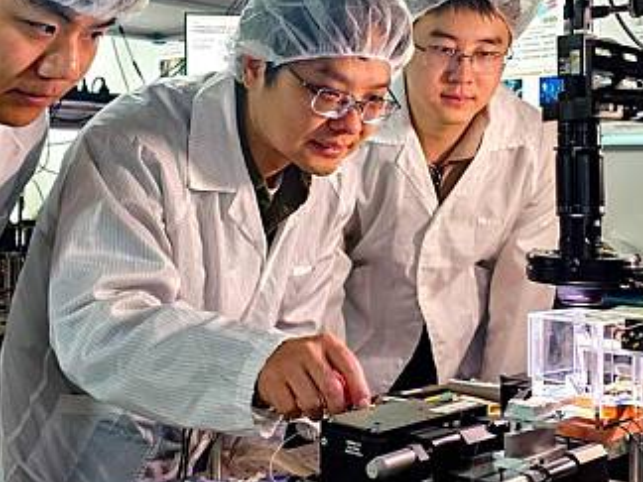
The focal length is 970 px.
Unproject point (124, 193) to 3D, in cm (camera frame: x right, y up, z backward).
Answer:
(-30, 7, -147)

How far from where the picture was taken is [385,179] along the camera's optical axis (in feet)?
6.52

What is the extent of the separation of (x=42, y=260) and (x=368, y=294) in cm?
68

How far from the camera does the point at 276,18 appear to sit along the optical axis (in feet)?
5.27

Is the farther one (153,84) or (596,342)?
(153,84)

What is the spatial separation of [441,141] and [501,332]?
425 mm

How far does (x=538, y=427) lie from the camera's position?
1045mm

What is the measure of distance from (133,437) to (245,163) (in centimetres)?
48

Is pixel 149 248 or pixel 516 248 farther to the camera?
pixel 516 248

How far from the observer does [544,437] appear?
3.37 feet

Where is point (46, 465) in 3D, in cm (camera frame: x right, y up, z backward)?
(-43, -35, -154)

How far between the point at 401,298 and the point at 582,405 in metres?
0.79

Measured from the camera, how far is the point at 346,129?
5.20ft

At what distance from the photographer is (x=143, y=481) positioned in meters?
1.46

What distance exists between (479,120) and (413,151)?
0.66ft

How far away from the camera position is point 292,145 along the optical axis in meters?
1.60

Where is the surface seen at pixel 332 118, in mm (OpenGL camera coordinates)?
(18, 200, -1566)

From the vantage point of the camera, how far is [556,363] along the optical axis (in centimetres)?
146

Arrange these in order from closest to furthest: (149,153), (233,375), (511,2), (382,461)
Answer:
1. (382,461)
2. (233,375)
3. (149,153)
4. (511,2)

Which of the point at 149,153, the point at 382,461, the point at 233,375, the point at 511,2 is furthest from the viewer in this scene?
the point at 511,2

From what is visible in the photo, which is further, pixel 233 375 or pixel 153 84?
pixel 153 84

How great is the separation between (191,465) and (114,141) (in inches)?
20.5

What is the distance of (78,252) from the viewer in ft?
4.55
